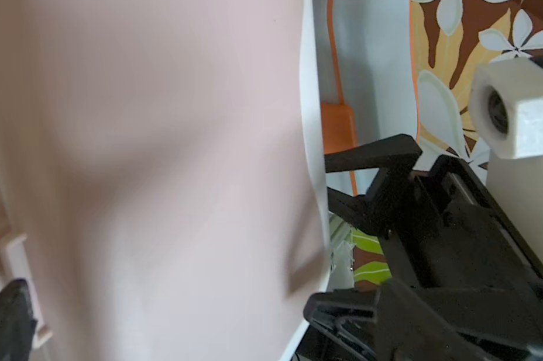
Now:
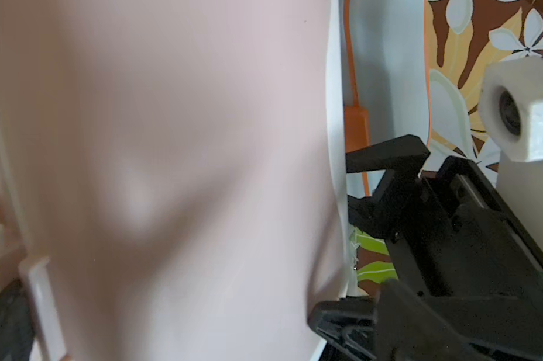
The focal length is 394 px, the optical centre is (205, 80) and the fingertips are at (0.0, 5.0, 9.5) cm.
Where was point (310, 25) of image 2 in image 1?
[281, 24]
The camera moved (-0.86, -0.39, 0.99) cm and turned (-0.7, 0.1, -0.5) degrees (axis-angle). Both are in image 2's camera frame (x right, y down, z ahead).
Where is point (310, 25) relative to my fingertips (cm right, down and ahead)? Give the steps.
Match in image 1: (281, 24)
Lens distortion: small
Corrected for the turn = (281, 24) rotated by (0.7, -0.1, 0.5) degrees = (281, 20)
Shift in x = 281 - 310 = -29 px
Pixels from centre = 281 - 205 = 76 px
Depth = (focal length * move right - pixels from centre * move ahead) / shift = (394 * (-0.86) - 76 * 0.99) / (-29) = (-338.84 - 75.24) / (-29) = -414.08 / (-29) = 14.3 cm
Right of the camera = (x - centre x) * depth / focal length = (310 - 205) * 14.3 / 394 = 3.8 cm
Down from the camera = (y - centre y) * depth / focal length = (25 - 80) * 14.3 / 394 = -2.0 cm
Offset = (right, down, depth) - fingertips = (3.8, -2.0, 14.3) - (0.0, 5.0, 9.5) = (3.8, -7.0, 4.8) cm
Between the fingers? no
